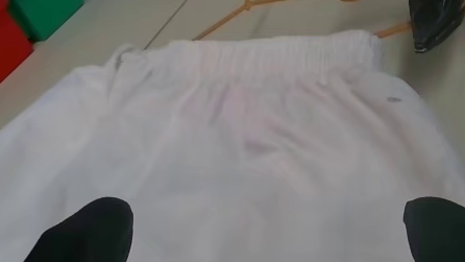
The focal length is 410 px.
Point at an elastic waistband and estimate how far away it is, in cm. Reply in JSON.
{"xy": [355, 48], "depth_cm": 30.5}
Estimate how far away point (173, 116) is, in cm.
32.8
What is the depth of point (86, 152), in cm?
33.0
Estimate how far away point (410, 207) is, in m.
0.099
